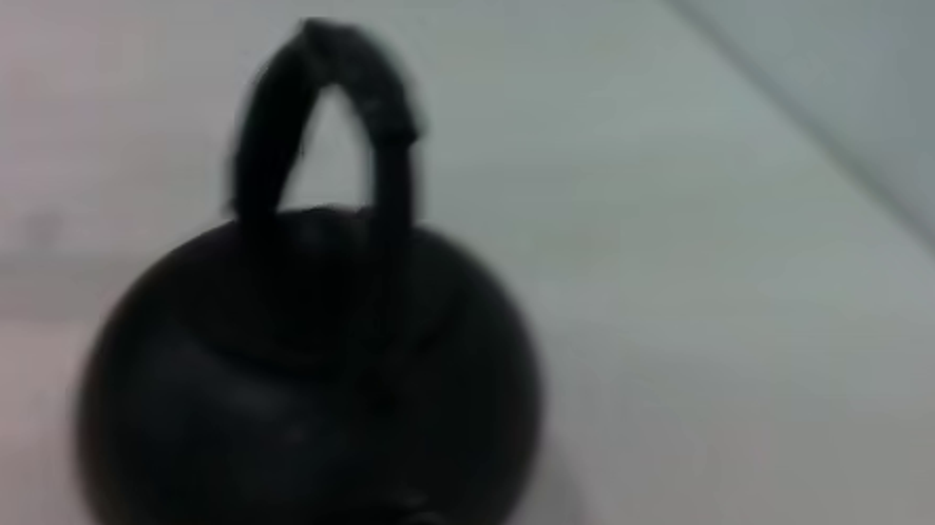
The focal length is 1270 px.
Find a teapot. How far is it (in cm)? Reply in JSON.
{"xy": [300, 391], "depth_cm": 30.8}
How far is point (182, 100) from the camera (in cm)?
57.7
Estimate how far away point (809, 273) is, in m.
0.524
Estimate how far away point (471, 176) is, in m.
0.554
